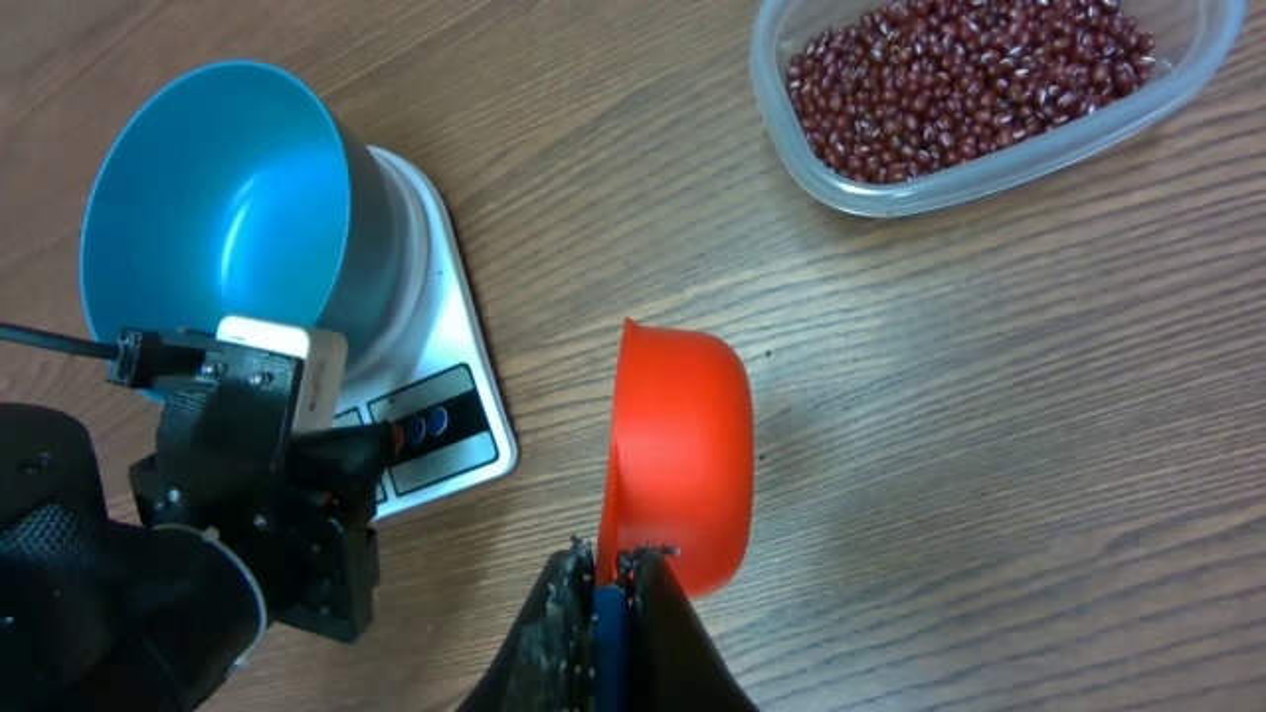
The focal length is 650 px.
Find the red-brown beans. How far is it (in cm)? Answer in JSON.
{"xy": [970, 70], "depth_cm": 26.2}
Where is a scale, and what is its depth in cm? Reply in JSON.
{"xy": [446, 297], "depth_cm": 35.4}
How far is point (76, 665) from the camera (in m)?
0.17
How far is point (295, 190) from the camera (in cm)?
36.8
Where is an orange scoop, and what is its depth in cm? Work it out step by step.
Position in the image: (683, 455)
Edges: (609, 452), (755, 467)
Apparent span = √((755 - 609)² + (467 - 452)²) = 147 px
Real span ≈ 3.1 cm
Distance from the camera = focal length × real span / apparent span = 650 × 3.1 / 147 = 13.7 cm
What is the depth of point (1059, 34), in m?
0.26
